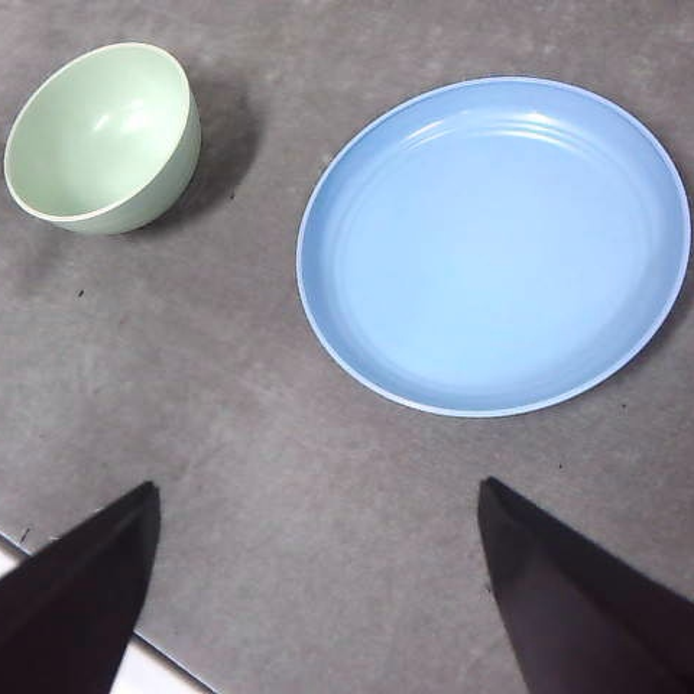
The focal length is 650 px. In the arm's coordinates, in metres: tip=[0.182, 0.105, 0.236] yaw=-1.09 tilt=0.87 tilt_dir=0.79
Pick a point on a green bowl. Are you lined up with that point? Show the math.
Green bowl: pixel (100, 155)
Spot straight below the gripper: (471, 597)
Error right in the image ≈ -0.232 m
Error up in the image ≈ 0.303 m
Image right, in the arm's axes = (cos(yaw), sin(yaw)) = (cos(-1.09), sin(-1.09)) = (0.462, -0.887)
Image up, in the arm's axes = (-sin(yaw), cos(yaw)) = (0.887, 0.462)
Move = error right * image right + error up * image up = -0.232 * (0.462, -0.887) + 0.303 * (0.887, 0.462) = (0.162, 0.346) m
Target = tip + move = (0.182, 0.105) + (0.162, 0.346) = (0.344, 0.451) m
Distance to move = sqrt(0.162^2 + 0.346^2) = 0.382 m
Lined up (within 0.02 m)? 0.382 >= 0.02, so no
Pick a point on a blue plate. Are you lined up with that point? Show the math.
Blue plate: pixel (496, 234)
Spot straight below the gripper: (471, 597)
Error right in the image ≈ 0.035 m
Error up in the image ≈ 0.187 m
Image right, in the arm's axes = (cos(yaw), sin(yaw)) = (cos(-1.09), sin(-1.09)) = (0.462, -0.887)
Image up, in the arm's axes = (-sin(yaw), cos(yaw)) = (0.887, 0.462)
Move = error right * image right + error up * image up = 0.035 * (0.462, -0.887) + 0.187 * (0.887, 0.462) = (0.182, 0.055) m
Target = tip + move = (0.182, 0.105) + (0.182, 0.055) = (0.364, 0.160) m
Distance to move = sqrt(0.182^2 + 0.055^2) = 0.190 m
Lined up (within 0.02 m)? 0.190 >= 0.02, so no
